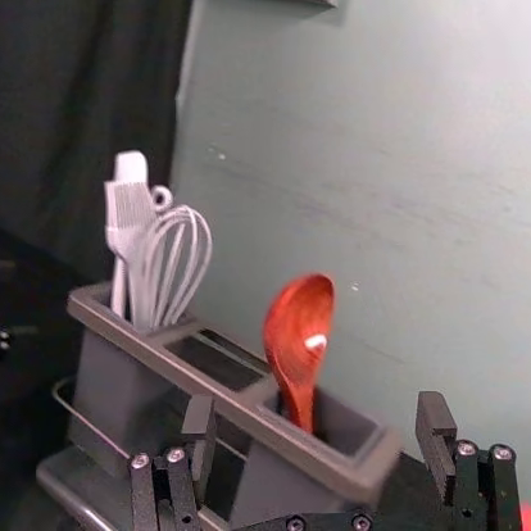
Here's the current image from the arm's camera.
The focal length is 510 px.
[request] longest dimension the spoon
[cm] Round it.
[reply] Approx. 8 cm.
